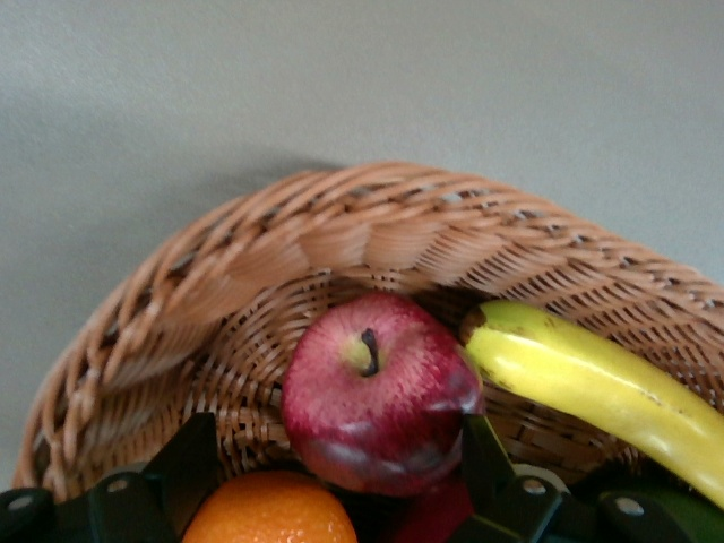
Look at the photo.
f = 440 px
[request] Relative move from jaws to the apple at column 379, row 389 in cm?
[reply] 1.5 centimetres to the right, 2.7 centimetres up and 1.8 centimetres back.
